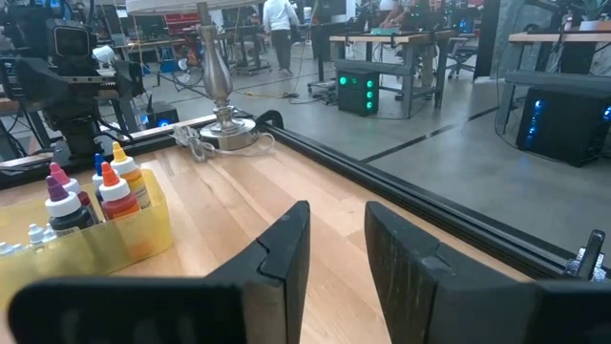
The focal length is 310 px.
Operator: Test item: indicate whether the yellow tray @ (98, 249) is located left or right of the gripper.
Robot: Left
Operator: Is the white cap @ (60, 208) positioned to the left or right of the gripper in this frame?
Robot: Left
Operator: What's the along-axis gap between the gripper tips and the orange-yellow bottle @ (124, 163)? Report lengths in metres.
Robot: ~0.232m
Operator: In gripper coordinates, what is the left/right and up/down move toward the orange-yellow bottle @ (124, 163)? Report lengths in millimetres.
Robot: 214mm to the left; 58mm down
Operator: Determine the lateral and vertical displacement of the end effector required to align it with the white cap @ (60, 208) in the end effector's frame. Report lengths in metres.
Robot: 0.258m to the left; 0.089m down
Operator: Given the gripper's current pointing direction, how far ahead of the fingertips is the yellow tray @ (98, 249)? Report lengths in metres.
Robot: ~0.181m
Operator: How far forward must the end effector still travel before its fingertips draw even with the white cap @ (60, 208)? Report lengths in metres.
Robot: ~0.181m
